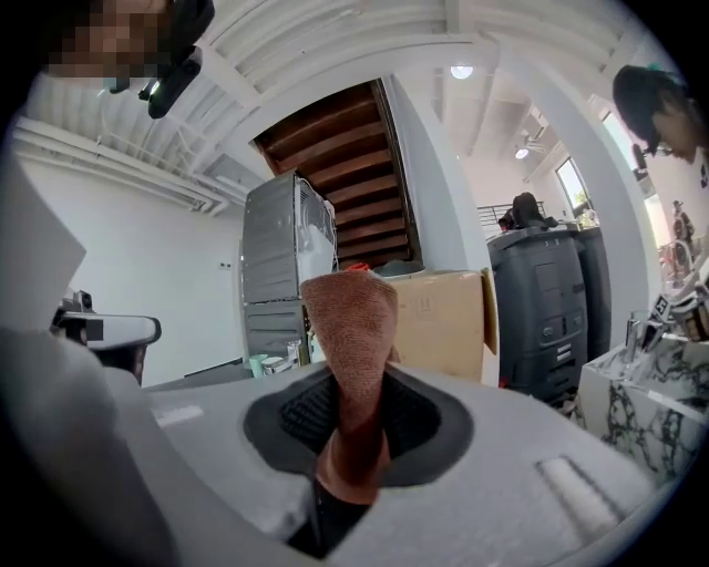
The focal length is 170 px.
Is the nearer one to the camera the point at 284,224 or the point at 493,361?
the point at 493,361

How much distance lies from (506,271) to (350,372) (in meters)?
0.95

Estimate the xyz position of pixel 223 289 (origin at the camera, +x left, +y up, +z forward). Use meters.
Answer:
(2.021, -0.173, 2.058)

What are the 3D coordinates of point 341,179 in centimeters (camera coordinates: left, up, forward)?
(20.3, 107.6, 167.4)

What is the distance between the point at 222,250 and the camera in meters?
2.10

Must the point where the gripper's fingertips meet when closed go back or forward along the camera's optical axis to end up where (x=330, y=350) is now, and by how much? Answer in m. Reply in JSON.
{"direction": "back", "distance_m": 0.019}

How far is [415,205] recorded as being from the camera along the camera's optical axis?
190.9cm

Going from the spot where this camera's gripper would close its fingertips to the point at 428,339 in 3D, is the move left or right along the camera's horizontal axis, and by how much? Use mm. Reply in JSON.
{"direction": "right", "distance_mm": 194}

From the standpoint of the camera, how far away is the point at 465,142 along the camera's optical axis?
213.5 cm

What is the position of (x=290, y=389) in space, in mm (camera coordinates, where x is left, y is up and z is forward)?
(31, -49, 63)

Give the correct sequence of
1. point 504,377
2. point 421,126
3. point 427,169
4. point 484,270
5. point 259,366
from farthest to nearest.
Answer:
point 427,169, point 421,126, point 504,377, point 259,366, point 484,270

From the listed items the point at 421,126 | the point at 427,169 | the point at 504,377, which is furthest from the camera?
the point at 427,169

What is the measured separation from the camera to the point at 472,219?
591 mm

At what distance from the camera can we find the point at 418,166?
116.3 cm

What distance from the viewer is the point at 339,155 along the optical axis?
1.49m

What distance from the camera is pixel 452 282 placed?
40.6cm

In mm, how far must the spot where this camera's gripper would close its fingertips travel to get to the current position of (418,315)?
366

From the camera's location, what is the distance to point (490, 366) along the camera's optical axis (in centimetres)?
52.1

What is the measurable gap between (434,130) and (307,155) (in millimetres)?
1323

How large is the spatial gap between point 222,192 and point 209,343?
2.02 meters

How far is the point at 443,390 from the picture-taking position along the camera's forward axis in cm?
6.2

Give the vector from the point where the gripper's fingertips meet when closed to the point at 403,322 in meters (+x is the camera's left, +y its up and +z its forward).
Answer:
(-0.127, -0.071, 0.336)

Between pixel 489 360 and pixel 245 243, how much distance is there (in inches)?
59.58

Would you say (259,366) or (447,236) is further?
(447,236)

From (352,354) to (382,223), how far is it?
220.3 centimetres

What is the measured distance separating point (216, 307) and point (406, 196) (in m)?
2.90

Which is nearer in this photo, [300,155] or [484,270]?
[484,270]
